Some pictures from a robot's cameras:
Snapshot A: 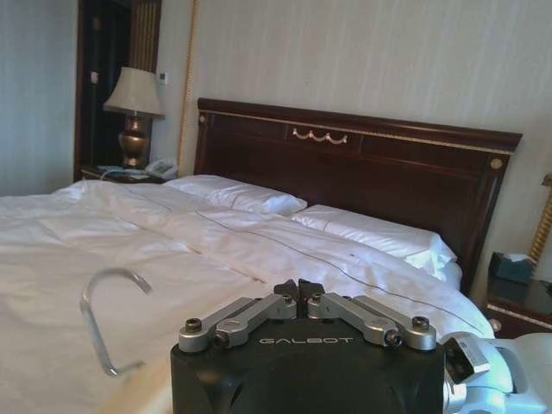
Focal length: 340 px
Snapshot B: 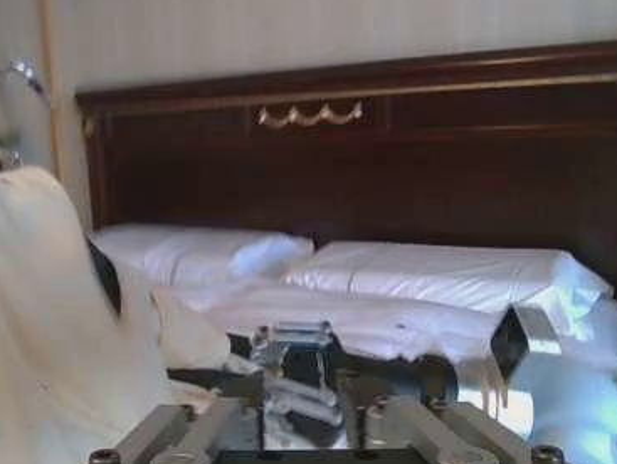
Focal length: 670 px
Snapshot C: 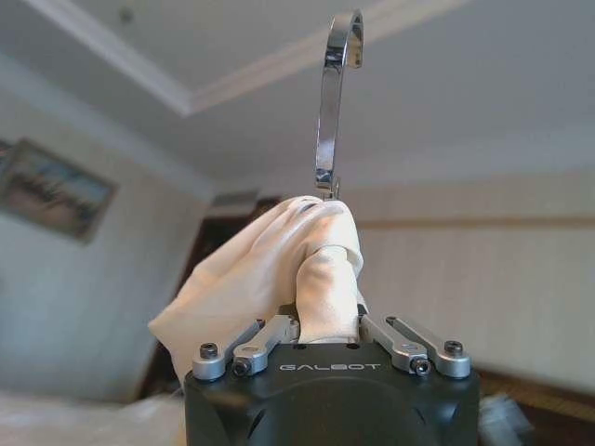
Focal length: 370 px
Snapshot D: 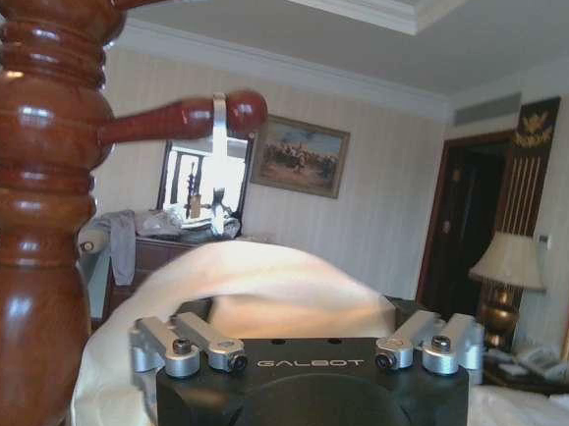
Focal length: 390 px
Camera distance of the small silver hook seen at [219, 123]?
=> 26 cm
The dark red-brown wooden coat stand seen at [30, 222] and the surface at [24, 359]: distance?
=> 9 cm
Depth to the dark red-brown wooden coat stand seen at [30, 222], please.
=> 25 cm
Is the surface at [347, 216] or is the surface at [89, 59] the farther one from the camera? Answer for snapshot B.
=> the surface at [89, 59]
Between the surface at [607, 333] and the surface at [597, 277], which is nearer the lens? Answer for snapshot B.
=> the surface at [607, 333]
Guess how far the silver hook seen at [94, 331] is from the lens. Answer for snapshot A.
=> 67 cm
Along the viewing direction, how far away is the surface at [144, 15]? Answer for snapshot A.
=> 269 cm
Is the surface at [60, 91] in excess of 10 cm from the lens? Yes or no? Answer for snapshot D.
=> yes
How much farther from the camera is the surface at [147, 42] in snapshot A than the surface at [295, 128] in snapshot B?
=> 63 cm
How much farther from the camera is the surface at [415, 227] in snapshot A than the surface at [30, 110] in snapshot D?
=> 152 cm
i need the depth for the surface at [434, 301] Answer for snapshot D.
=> 363 cm
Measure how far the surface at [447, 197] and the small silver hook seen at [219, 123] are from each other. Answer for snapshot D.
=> 372 cm
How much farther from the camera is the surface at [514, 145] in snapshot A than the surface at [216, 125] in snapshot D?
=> 123 cm
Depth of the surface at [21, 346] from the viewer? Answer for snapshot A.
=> 59 cm
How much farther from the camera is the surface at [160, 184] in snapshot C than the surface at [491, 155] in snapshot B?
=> 193 cm
